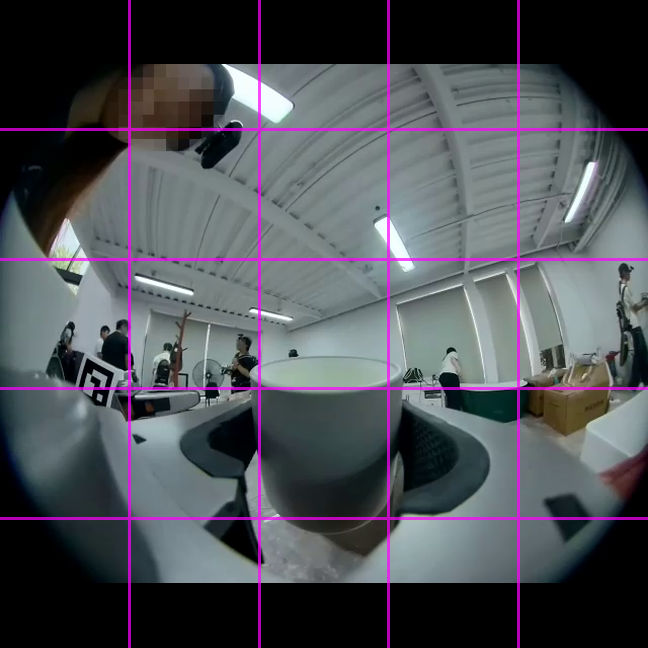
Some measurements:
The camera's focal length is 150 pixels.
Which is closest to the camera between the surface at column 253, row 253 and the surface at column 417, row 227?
the surface at column 417, row 227
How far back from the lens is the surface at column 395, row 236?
roughly 6 feet
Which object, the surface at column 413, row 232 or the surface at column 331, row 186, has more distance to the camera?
the surface at column 413, row 232
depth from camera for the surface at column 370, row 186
roughly 5 feet
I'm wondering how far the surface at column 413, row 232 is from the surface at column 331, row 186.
roughly 5 feet
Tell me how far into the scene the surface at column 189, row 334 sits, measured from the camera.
roughly 13 feet
